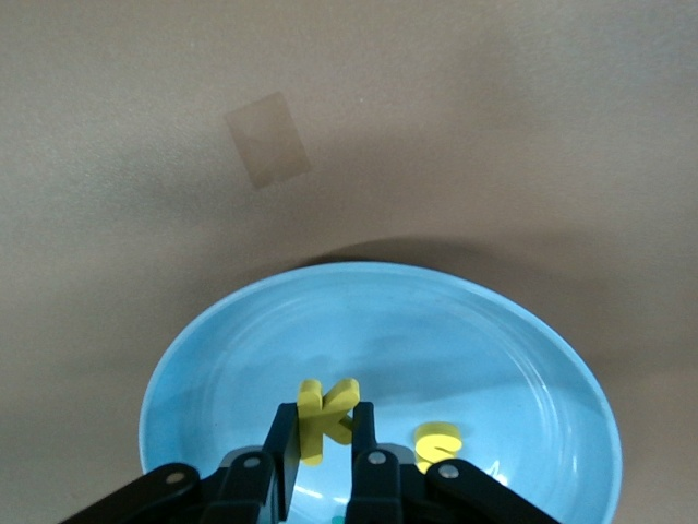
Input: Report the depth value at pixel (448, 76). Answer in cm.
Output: 14.1 centimetres
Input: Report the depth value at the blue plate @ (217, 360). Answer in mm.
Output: 173 millimetres
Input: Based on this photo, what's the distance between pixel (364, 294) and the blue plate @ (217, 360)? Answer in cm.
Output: 6.8 centimetres
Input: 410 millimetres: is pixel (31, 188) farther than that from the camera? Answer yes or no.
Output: No
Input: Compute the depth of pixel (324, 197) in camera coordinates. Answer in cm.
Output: 15.9 centimetres
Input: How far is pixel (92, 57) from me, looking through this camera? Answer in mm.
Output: 149 millimetres
